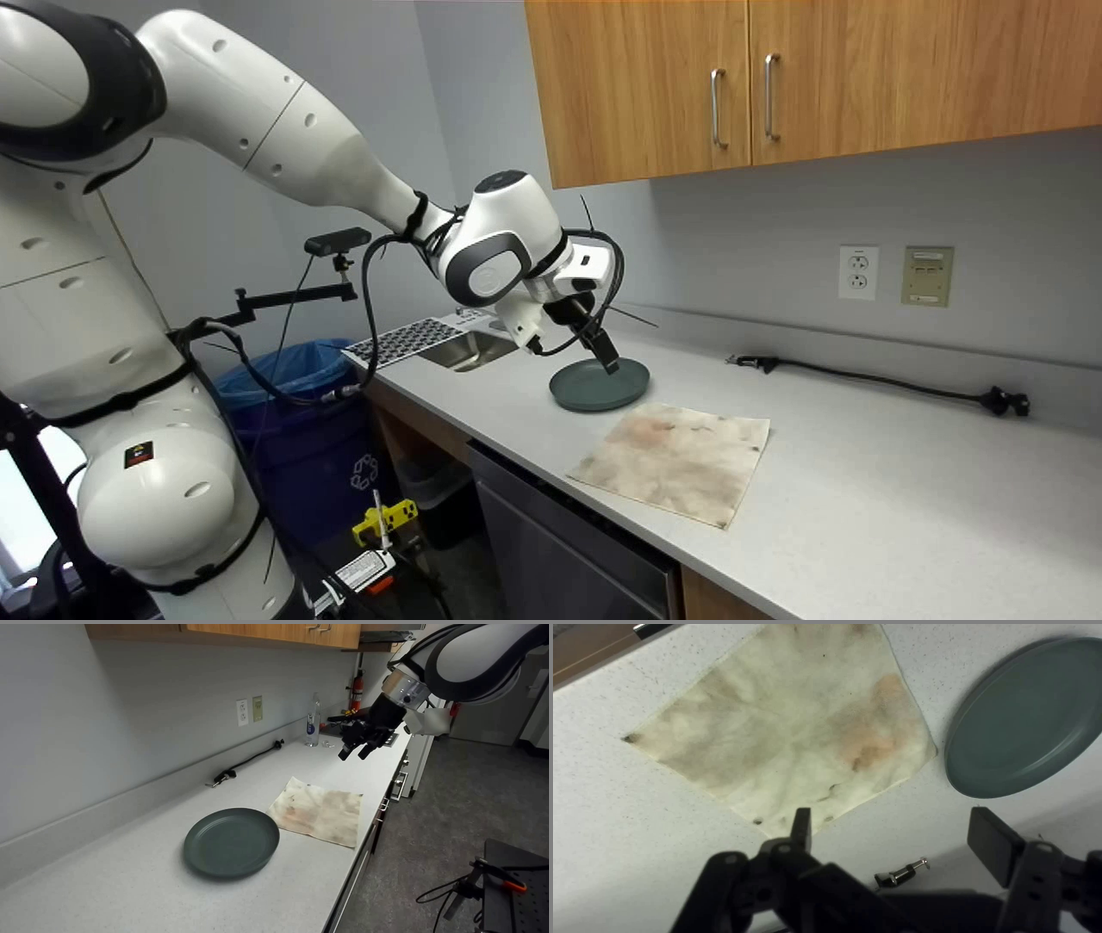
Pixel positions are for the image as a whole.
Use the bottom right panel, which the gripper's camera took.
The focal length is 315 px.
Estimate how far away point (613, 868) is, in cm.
48.2
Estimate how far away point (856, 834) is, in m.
0.558
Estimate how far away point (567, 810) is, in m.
0.394
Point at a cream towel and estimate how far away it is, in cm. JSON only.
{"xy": [801, 722], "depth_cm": 38.0}
